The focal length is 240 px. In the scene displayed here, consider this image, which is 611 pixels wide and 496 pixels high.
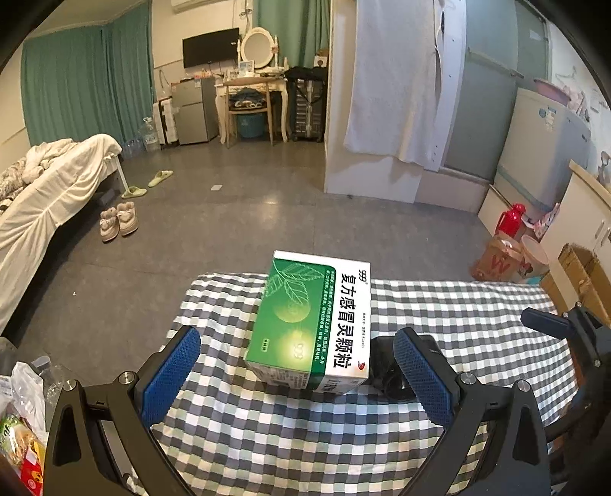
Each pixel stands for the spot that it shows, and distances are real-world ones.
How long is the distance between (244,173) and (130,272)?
1.074 metres

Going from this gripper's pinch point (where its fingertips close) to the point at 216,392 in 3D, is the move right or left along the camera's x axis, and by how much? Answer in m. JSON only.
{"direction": "left", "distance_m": 0.066}

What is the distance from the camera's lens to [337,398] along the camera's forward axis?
174 millimetres

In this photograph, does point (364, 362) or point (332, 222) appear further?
point (332, 222)

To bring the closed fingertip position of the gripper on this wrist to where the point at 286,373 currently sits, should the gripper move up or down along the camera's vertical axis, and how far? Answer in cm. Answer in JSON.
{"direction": "down", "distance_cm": 3.3}

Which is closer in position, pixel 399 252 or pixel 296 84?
pixel 399 252

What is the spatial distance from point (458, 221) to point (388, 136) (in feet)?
2.389

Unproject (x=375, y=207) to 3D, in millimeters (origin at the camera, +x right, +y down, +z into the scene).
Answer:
(468, -322, 1316)

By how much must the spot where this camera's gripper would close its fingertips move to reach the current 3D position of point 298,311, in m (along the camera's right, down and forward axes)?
(0.002, -0.003, 0.019)

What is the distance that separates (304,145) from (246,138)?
718 mm

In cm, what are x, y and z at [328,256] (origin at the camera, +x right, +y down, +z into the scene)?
(13.8, -2.3, 102.2)

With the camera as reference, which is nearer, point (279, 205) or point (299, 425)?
point (299, 425)

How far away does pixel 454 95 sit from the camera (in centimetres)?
85.8

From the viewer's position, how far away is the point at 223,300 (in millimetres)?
233

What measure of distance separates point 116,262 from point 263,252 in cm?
80.8

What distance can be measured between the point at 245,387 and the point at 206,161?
2.112 metres

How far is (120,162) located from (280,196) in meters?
2.469

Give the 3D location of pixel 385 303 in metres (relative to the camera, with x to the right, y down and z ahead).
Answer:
(0.096, 0.045, 0.239)

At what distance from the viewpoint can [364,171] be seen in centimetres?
126.8

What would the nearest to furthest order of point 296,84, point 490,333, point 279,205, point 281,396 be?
point 281,396
point 490,333
point 279,205
point 296,84

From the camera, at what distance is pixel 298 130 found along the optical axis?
7.138 feet

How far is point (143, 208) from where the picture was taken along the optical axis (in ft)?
4.421

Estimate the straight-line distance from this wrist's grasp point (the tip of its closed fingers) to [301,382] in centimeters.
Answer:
5.5

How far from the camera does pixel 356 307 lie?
0.152 meters

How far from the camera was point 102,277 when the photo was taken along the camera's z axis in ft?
2.979

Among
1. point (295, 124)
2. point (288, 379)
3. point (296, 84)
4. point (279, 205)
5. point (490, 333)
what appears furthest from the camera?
point (295, 124)

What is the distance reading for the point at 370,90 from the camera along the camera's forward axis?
893 mm
